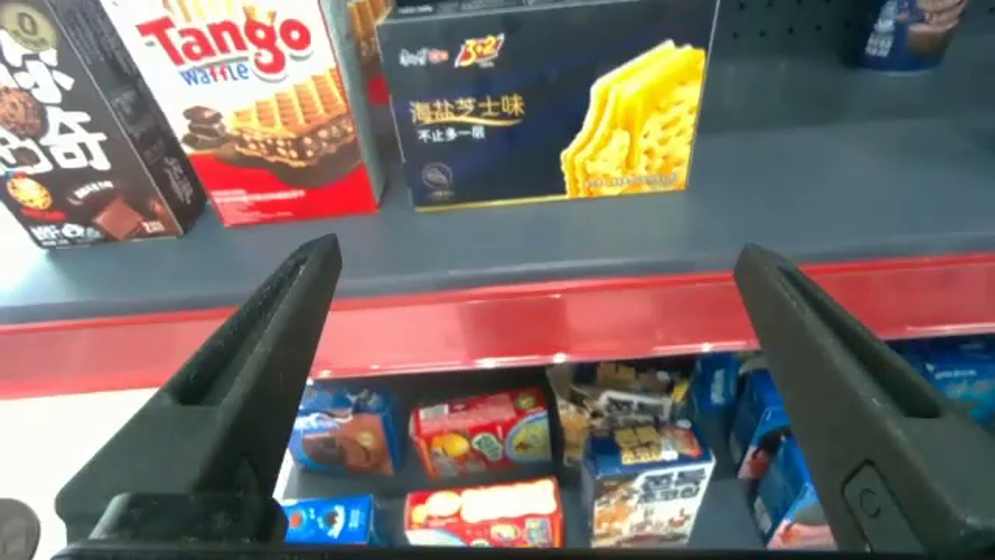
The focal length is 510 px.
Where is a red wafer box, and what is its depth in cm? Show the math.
Pixel: (478, 434)
Edges: (414, 443), (547, 423)
Apparent size = √((547 − 414)² + (443 − 423)²) = 134 px
Physical size ≈ 15.2 cm
Distance from the camera = focal length × physical size ÷ apparent size = 510 × 15.2 ÷ 134 = 57.9 cm
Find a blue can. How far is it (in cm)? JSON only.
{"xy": [913, 24], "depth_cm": 37.7}
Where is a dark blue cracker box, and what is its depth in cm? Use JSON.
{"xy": [789, 515], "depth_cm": 47.8}
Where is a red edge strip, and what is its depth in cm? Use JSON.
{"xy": [647, 316], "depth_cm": 24.9}
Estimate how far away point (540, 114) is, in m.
0.263
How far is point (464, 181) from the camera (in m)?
0.287
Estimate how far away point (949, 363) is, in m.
0.510
